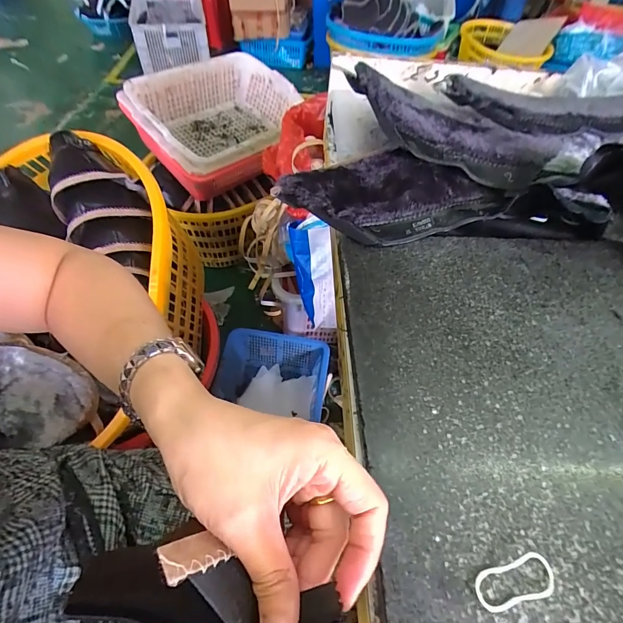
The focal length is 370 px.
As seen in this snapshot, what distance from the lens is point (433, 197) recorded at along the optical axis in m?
0.403

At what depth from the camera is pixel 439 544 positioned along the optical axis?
22.9cm

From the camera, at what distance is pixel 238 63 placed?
4.251 ft

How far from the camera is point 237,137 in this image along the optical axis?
4.407ft

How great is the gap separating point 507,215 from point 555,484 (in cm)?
29.1

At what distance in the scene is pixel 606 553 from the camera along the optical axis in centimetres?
23.2

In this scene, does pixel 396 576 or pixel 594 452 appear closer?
pixel 396 576

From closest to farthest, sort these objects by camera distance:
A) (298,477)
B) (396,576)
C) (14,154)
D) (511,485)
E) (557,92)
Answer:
(298,477)
(396,576)
(511,485)
(557,92)
(14,154)

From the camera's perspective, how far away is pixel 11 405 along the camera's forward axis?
23.74 inches

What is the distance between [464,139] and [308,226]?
348mm

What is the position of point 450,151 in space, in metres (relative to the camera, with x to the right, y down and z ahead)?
(0.157, -0.180, 0.413)

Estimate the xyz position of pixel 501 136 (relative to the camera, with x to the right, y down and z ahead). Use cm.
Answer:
(22.4, -20.7, 43.3)

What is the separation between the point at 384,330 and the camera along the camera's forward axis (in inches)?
12.72

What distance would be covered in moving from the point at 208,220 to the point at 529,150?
3.218 ft

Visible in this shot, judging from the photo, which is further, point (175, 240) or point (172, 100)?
point (172, 100)

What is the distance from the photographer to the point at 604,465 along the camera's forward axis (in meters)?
0.264

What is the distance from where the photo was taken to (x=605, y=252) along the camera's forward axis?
1.326ft

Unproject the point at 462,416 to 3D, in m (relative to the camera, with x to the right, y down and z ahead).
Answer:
(0.115, 0.080, 0.280)

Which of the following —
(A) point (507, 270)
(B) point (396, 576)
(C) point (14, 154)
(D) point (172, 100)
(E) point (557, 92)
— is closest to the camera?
(B) point (396, 576)

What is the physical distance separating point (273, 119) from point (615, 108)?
3.901 ft

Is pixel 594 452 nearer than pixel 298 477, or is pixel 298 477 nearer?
pixel 298 477

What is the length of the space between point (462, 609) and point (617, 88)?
66.9 cm
